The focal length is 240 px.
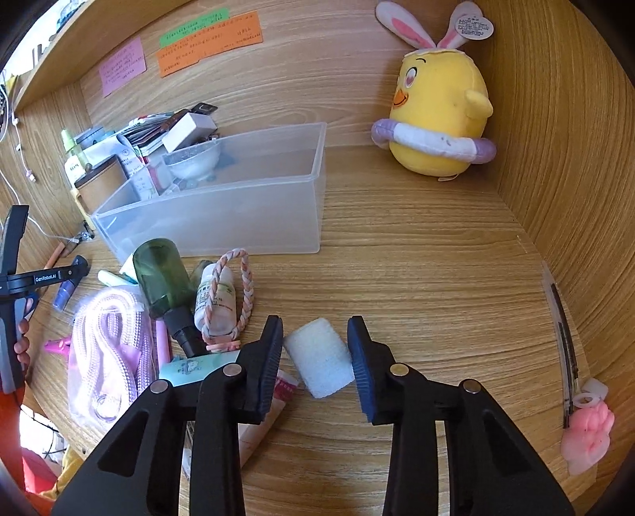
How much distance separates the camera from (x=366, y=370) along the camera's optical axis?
7.7 cm

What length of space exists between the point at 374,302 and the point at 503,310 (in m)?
0.10

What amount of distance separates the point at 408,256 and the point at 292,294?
0.325 feet

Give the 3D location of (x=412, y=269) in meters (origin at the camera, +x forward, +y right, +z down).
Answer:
(0.183, 0.078, 0.004)

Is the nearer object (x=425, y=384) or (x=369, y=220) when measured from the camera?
(x=425, y=384)

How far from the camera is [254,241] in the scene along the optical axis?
0.20 meters

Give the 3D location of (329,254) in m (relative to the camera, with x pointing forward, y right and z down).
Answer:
(0.206, 0.014, -0.008)

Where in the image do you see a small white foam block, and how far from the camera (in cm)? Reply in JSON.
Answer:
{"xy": [320, 357], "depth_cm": 10.3}

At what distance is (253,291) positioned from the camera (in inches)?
7.03

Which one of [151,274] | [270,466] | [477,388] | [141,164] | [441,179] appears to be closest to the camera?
[477,388]

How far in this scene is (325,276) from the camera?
0.622 ft

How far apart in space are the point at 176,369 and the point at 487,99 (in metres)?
0.32

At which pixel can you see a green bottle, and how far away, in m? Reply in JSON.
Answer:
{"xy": [163, 278], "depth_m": 0.148}

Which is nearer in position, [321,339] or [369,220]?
[321,339]

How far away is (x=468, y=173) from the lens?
286 millimetres

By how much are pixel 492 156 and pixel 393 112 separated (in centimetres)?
13.1

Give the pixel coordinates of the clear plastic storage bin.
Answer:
(222,199)

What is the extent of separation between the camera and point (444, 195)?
0.25 metres

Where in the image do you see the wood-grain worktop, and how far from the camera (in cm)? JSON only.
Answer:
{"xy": [417, 278], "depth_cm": 17.6}

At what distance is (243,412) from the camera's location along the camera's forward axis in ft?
0.20

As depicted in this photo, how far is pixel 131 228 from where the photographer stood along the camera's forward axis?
20.0cm
